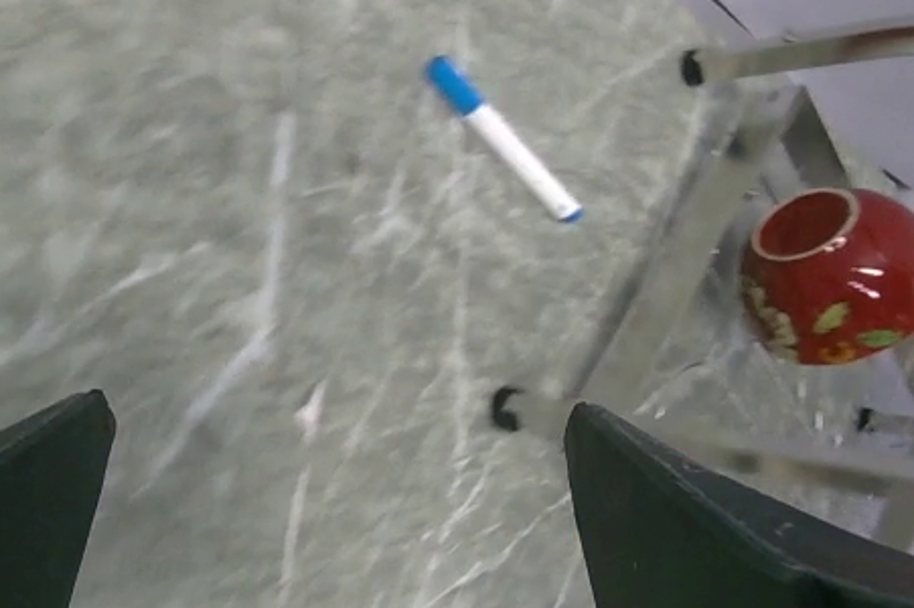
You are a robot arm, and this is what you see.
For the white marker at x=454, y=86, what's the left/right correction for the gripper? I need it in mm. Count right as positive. +43
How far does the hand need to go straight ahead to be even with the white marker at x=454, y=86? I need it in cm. 24.1
